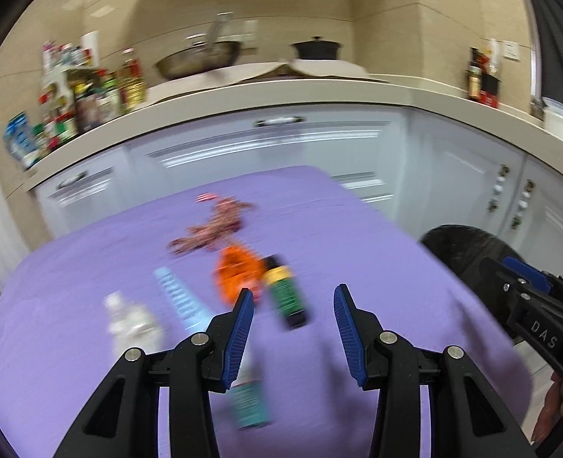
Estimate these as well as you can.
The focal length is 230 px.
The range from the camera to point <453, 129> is 443 millimetres.
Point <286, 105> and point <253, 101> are 82 millimetres apart.
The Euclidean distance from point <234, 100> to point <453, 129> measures 552 millimetres.
